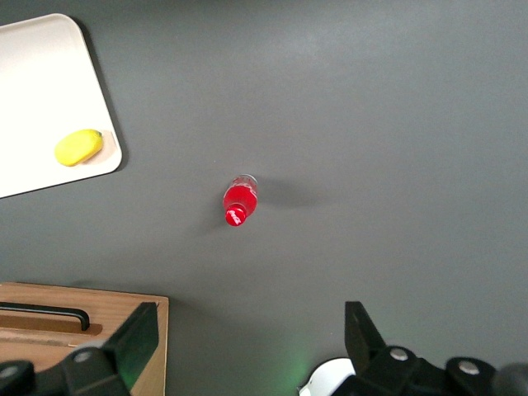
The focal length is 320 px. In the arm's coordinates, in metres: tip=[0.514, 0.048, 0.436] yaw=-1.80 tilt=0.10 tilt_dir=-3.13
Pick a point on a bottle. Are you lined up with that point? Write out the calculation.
Bottle: at (241, 194)
Spot straight below the gripper: (257, 172)
Error right in the picture ~ -0.023 m
Error up in the picture ~ -0.012 m
Picture right, in the arm's axes = (cos(yaw), sin(yaw)) = (cos(-1.80), sin(-1.80)) = (-0.227, -0.974)
Picture up, in the arm's axes = (-sin(yaw), cos(yaw)) = (0.974, -0.227)
Move = error right * picture right + error up * picture up = -0.023 * (-0.227, -0.974) + (-0.012) * (0.974, -0.227) = (-0.006, 0.025) m
Goal = tip + move = (0.514, 0.048) + (-0.006, 0.025) = (0.508, 0.073) m
Distance to move = sqrt((-0.006)**2 + 0.025**2) = 0.026 m
Lined up (within 0.02 m)? 0.026 >= 0.02, so no
